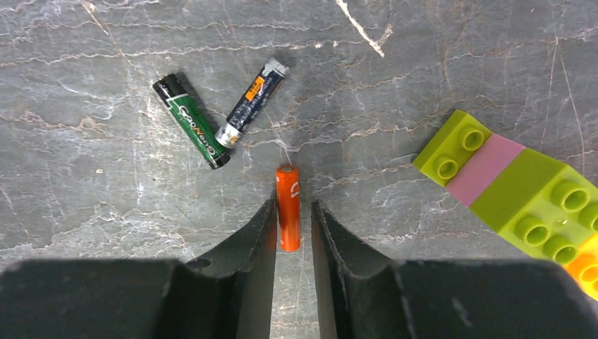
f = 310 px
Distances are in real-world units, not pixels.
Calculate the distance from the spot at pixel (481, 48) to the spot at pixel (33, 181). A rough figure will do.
211 millimeters.
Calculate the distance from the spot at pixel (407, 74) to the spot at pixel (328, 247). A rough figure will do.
87 millimeters.
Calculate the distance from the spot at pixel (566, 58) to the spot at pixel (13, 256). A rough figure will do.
283 millimeters.
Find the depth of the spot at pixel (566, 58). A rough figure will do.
132 millimeters.
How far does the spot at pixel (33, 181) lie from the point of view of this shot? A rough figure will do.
142 millimeters.
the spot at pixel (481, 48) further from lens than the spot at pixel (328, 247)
Yes.
